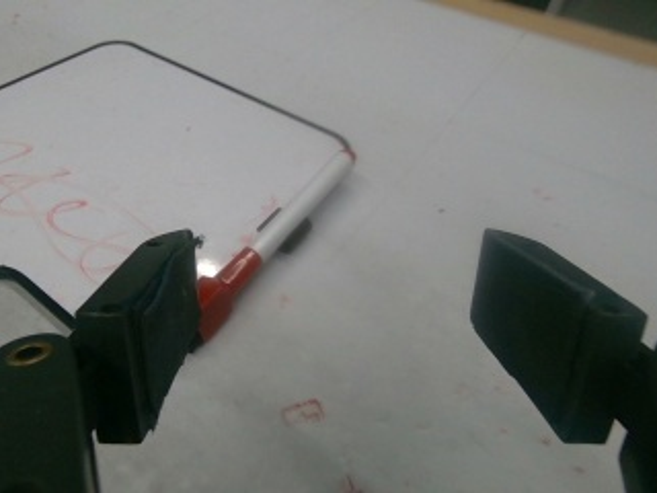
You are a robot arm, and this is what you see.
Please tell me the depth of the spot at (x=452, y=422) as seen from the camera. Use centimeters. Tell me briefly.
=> 15.4 centimetres.
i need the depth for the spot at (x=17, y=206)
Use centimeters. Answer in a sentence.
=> That's 19.6 centimetres.
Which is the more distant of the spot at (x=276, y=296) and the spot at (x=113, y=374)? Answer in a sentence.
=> I'd go with the spot at (x=276, y=296).
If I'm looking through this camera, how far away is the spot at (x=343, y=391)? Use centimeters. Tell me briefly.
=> 15.8 centimetres, roughly.
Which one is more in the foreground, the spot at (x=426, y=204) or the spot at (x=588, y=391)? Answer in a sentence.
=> The spot at (x=588, y=391) is nearer the lens.
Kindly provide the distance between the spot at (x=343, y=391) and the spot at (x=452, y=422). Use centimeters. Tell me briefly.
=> 3.8 centimetres or so.
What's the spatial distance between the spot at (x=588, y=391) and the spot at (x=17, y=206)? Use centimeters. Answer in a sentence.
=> It comes to 22.6 centimetres.
